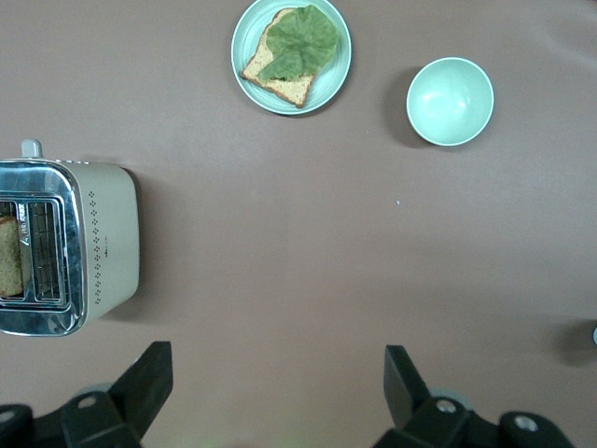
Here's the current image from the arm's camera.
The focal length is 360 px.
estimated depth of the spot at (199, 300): 680 mm.
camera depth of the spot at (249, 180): 648 mm.
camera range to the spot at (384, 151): 630 mm.
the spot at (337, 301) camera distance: 667 mm.
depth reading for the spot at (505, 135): 617 mm.
